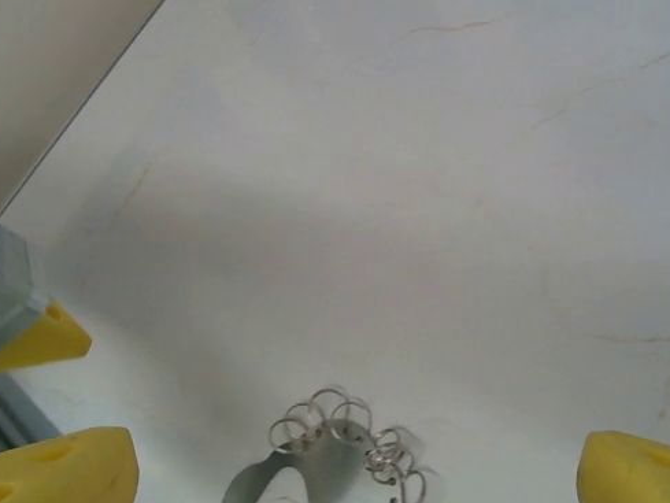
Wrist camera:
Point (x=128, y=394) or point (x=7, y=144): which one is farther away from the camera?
Looks like point (x=7, y=144).
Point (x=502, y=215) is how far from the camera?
31.6 cm, roughly.
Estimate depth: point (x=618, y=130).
Close to 30.7 cm.
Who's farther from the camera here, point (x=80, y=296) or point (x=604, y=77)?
Point (x=80, y=296), by depth.
